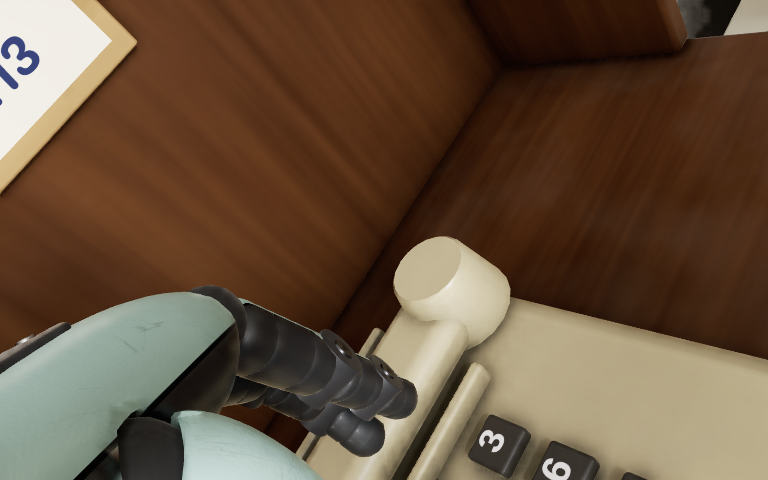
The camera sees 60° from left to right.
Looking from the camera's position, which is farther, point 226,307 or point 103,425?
point 226,307

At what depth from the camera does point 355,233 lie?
1.474 ft

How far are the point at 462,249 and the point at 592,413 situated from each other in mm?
92

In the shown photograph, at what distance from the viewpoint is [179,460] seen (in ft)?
0.244

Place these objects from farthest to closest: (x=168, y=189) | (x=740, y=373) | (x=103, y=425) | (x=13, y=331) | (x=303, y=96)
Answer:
1. (x=303, y=96)
2. (x=168, y=189)
3. (x=13, y=331)
4. (x=740, y=373)
5. (x=103, y=425)

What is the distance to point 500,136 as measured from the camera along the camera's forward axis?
47.3 centimetres

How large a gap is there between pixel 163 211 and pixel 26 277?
0.074m

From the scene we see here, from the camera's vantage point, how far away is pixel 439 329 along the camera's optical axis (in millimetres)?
303

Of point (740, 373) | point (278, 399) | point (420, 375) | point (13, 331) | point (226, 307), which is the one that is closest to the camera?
point (226, 307)

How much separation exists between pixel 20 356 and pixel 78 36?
11.08 inches

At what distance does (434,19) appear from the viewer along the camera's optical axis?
1.545 feet

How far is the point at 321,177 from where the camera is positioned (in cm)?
42.5

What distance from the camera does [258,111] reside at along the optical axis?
38.9 cm

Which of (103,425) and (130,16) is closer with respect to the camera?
(103,425)

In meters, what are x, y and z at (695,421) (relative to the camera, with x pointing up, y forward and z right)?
(-0.065, 0.237, 0.112)

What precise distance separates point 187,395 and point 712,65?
0.402m

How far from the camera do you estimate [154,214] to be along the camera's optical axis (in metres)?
0.356

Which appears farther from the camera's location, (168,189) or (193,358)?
(168,189)

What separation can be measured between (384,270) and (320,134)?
10.3 cm

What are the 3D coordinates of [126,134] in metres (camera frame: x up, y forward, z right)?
(0.054, 0.341, -0.133)

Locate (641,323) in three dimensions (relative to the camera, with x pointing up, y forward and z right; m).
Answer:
(-0.040, 0.319, 0.124)

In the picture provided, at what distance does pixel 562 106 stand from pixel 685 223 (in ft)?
0.476

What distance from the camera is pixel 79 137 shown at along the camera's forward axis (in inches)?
12.83
